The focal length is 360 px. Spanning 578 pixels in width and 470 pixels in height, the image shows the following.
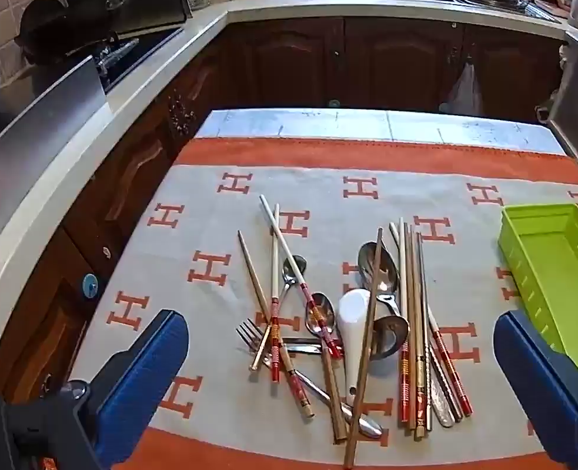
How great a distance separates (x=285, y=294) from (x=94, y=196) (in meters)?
0.347

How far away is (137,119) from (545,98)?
124.4 cm

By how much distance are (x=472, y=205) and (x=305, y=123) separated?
1.054ft

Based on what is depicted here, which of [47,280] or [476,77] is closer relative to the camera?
[47,280]

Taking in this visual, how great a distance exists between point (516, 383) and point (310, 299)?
27.7 cm

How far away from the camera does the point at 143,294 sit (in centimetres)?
39.9

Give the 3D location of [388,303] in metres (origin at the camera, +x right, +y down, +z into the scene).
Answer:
(0.100, 0.071, 0.355)

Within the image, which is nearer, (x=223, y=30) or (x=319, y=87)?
(x=223, y=30)

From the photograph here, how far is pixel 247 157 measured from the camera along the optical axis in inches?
21.84

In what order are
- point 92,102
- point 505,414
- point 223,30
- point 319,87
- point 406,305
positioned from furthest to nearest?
1. point 319,87
2. point 223,30
3. point 92,102
4. point 406,305
5. point 505,414

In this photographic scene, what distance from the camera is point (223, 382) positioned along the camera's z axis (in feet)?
1.051

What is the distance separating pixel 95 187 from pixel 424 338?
19.69 inches

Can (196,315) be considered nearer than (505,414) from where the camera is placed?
No

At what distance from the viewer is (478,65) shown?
3.064ft

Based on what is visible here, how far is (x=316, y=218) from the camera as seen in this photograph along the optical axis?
0.450 m

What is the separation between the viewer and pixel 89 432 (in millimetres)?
64

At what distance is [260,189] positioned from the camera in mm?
498

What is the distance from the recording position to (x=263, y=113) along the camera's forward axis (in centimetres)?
65.6

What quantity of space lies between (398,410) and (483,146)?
455 millimetres

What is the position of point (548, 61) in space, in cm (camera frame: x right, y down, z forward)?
(83.5, -56.6, 85.7)

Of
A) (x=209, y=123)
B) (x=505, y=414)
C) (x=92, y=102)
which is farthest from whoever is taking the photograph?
(x=209, y=123)

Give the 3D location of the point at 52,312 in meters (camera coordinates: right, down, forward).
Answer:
(-0.330, 0.110, 0.416)

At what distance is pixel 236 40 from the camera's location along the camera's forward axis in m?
1.000
